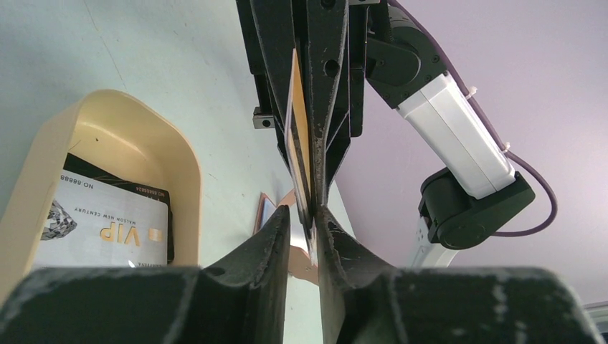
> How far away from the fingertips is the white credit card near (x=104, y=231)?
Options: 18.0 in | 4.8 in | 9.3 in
4.8 in
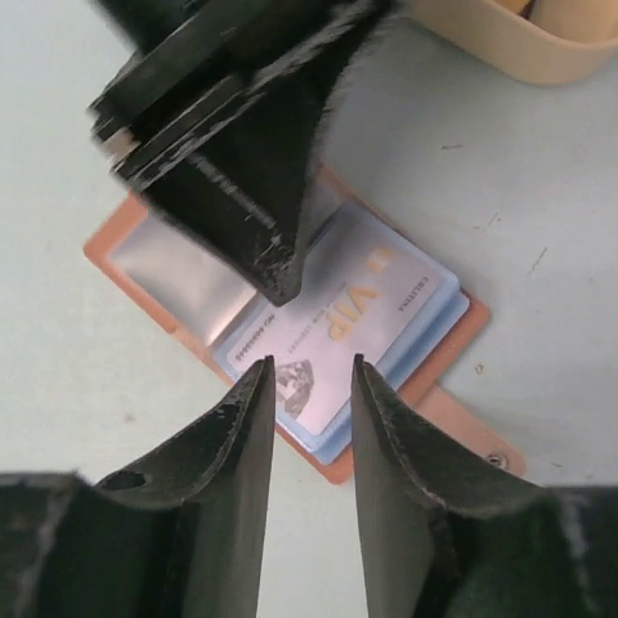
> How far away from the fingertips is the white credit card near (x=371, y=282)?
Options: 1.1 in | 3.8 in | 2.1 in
3.8 in
